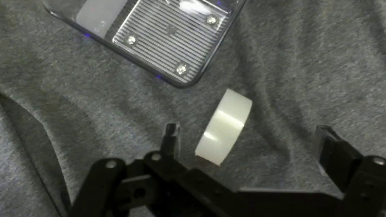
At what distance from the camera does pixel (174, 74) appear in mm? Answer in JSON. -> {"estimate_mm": 210}
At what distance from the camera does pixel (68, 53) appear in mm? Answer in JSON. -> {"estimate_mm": 209}
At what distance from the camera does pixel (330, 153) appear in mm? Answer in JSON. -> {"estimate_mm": 140}
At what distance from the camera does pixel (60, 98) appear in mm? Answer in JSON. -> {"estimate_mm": 199}
